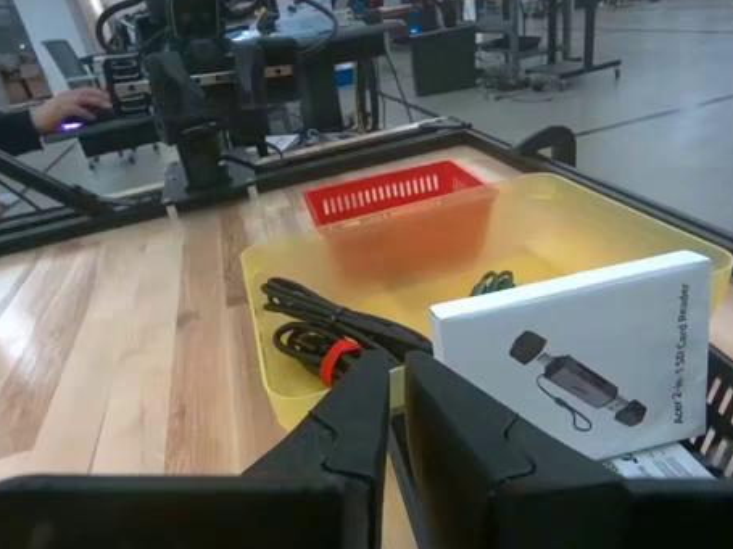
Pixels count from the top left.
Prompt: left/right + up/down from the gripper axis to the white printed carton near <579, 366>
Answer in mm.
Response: 85 right; 54 down

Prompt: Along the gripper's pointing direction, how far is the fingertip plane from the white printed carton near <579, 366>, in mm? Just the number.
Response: 94

